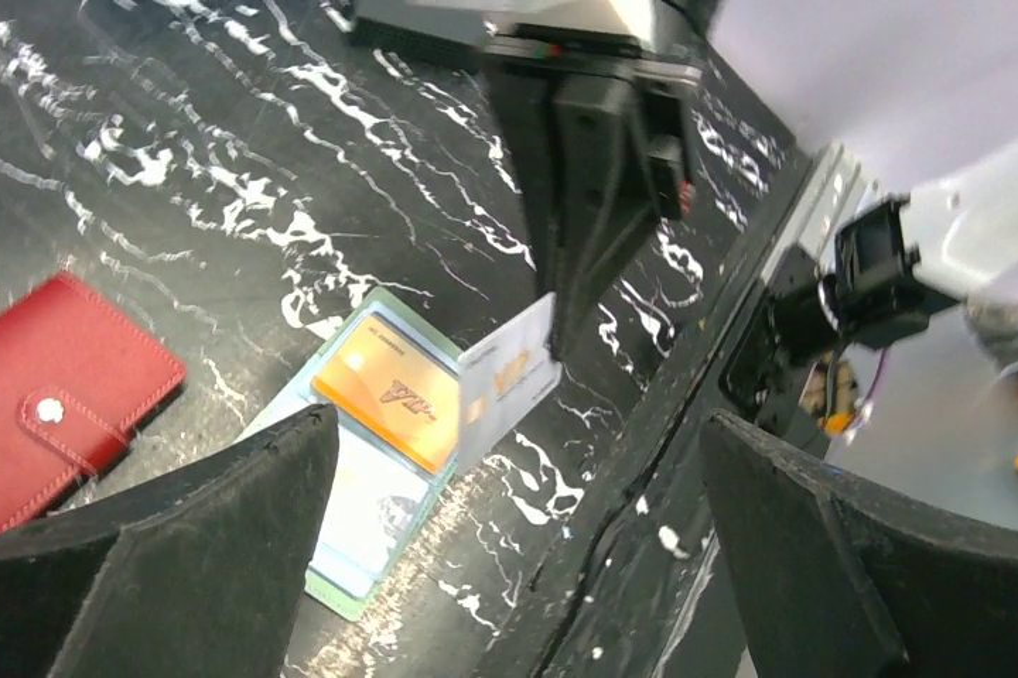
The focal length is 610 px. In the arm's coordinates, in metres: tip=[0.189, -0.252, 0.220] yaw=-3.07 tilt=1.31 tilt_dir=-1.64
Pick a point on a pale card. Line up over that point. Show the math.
Pale card: at (504, 383)
Where the gripper would land: (343, 514)
Gap right in the picture: about 0.034 m
Gap up in the picture: about 0.039 m
Picture right, in the arm's axes = (cos(yaw), sin(yaw)) = (cos(-3.07), sin(-3.07)) = (-0.997, -0.072)
Picture up, in the arm's axes = (-sin(yaw), cos(yaw)) = (0.072, -0.997)
Move = gap right * picture right + gap up * picture up = 0.034 * (-0.997, -0.072) + 0.039 * (0.072, -0.997) = (-0.031, -0.041) m
Goal = tip + move = (0.189, -0.252) + (-0.031, -0.041) = (0.158, -0.293) m
Length of the move = sqrt((-0.031)^2 + (-0.041)^2) = 0.051 m
Lined up before the move (within 0.02 m)? 0.051 >= 0.02, so no
